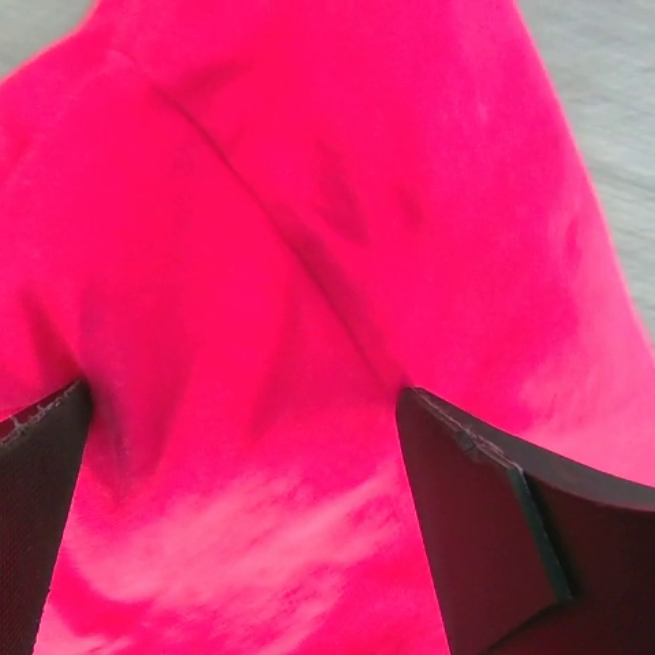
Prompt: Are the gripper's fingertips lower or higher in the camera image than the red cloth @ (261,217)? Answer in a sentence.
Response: The gripper's fingertips are lower in the camera image.

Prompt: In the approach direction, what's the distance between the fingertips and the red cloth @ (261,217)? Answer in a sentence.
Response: The forward distance from the fingertips along the approach axis to the red cloth @ (261,217) is 35 millimeters.

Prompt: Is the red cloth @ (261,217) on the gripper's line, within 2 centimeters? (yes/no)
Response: no

